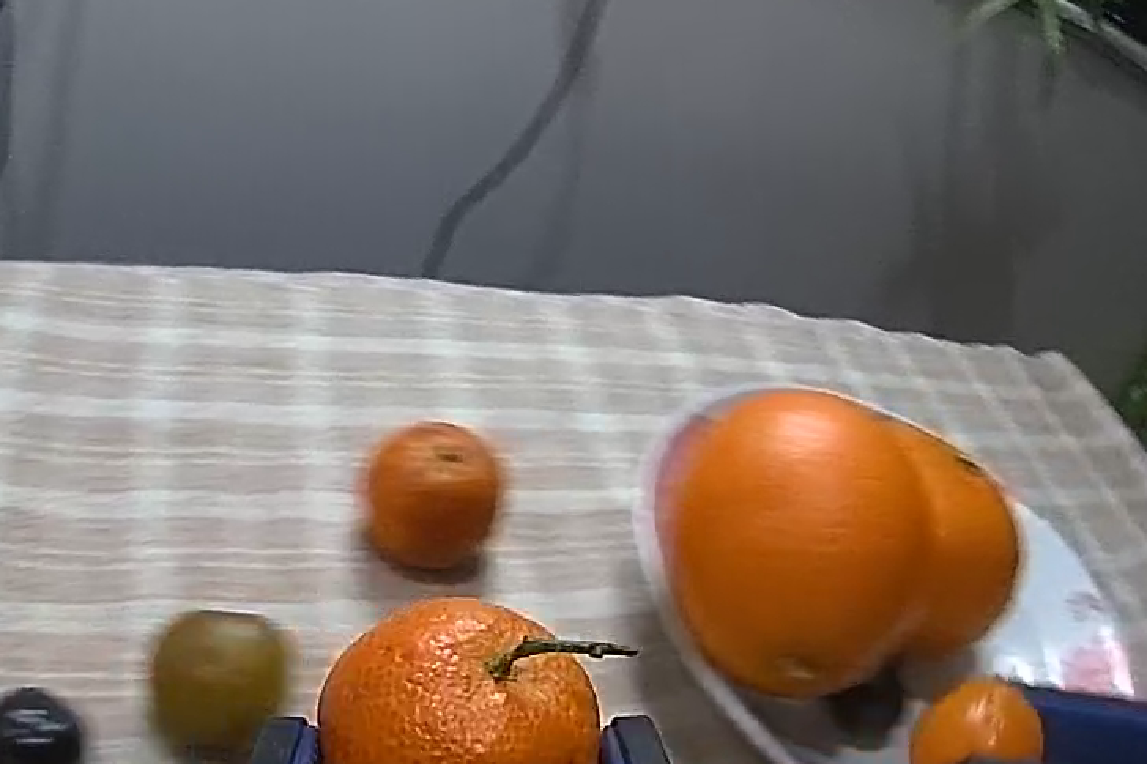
1. Should the robot plan a wider path for the green fruit near (221, 668) than for the large orange near (790, 504)?
no
2. To increase the gap between the green fruit near (221, 668) and the large orange near (790, 504) by moving only the green fruit near (221, 668), do I sweep it right or left in the image?
left
3. If a camera's view just spans the green fruit near (221, 668), would the large orange near (790, 504) at that same distance fit inside it too?
no
4. If the image were cropped to keep only x < width / 2, would the green fruit near (221, 668) be cut out?
no
5. After a quarter turn to the left, which edge would the large orange near (790, 504) be closer to, the top or bottom?
top
